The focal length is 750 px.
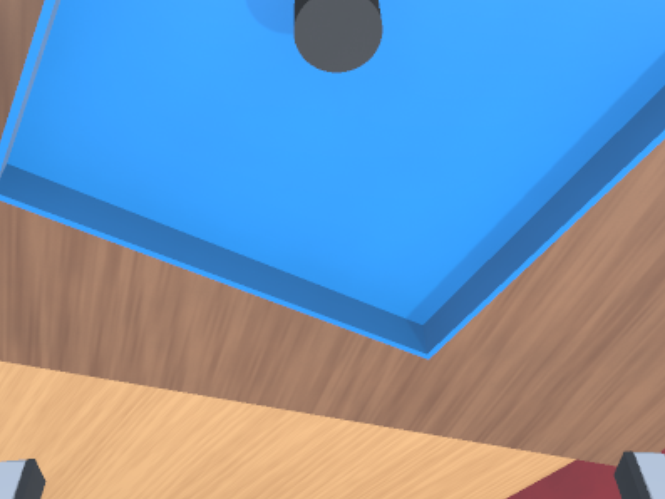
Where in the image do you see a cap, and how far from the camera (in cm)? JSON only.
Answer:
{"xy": [337, 15], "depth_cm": 23.8}

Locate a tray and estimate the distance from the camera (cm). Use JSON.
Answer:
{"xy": [454, 97], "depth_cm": 28.7}

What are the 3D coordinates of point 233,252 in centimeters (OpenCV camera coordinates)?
(-4.5, 0.1, 33.7)

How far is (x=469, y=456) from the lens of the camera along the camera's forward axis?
1.526 ft

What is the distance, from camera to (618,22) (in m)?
0.268

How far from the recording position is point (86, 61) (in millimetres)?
271

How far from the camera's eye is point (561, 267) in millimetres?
354

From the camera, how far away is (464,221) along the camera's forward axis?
329mm

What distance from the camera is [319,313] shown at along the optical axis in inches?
13.37

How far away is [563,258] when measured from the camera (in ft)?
1.148

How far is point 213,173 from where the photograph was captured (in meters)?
0.307

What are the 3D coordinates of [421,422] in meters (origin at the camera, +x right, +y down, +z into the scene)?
(0.052, 0.102, 0.438)
